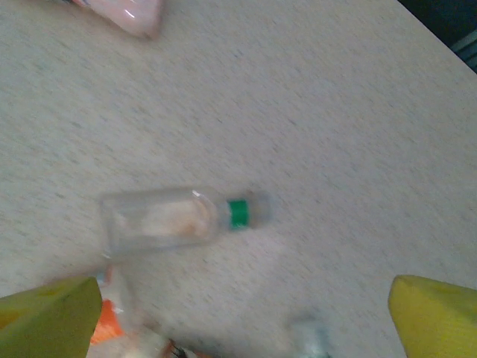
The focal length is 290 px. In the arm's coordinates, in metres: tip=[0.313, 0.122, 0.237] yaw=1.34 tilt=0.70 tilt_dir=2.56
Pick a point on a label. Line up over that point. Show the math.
Label: pixel (239, 206)
Going straight down, the gripper lands at: (184, 255)
Error right in the image ≈ 0.049 m
Error up in the image ≈ 0.046 m
Image right, in the arm's axes = (cos(yaw), sin(yaw)) = (cos(1.34), sin(1.34)) = (0.229, 0.973)
Image up, in the arm's axes = (-sin(yaw), cos(yaw)) = (-0.973, 0.229)
Move = error right * image right + error up * image up = 0.049 * (0.229, 0.973) + 0.046 * (-0.973, 0.229) = (-0.034, 0.058) m
Goal = tip + move = (0.313, 0.122) + (-0.034, 0.058) = (0.279, 0.180) m
Distance to move = sqrt((-0.034)^2 + 0.058^2) = 0.067 m
Lined up before moving (within 0.02 m)? 0.067 >= 0.02, so no
